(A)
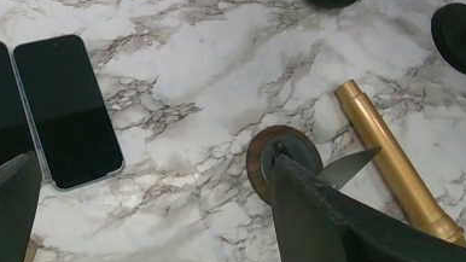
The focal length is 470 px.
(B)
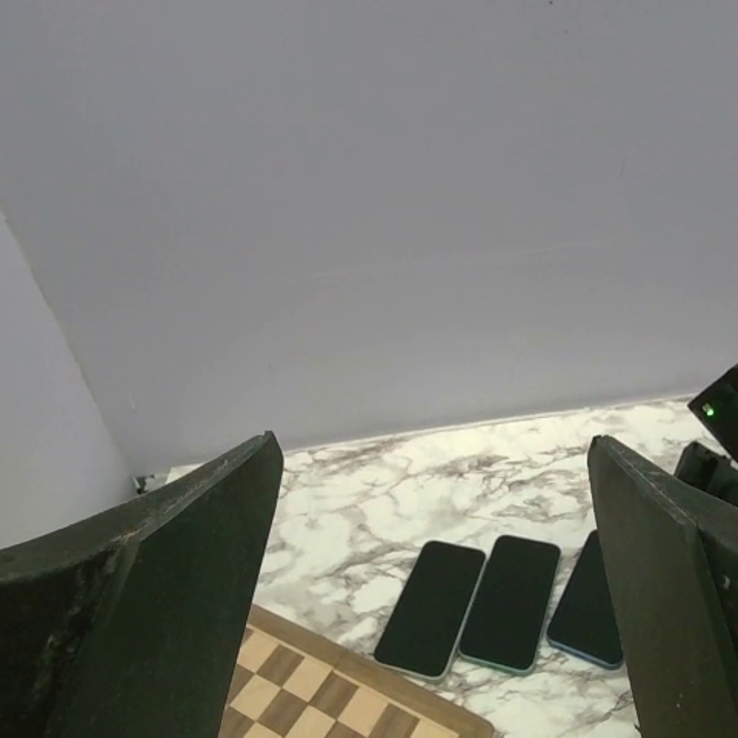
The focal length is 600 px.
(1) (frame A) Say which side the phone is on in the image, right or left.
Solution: Left
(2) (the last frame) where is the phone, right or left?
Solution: Right
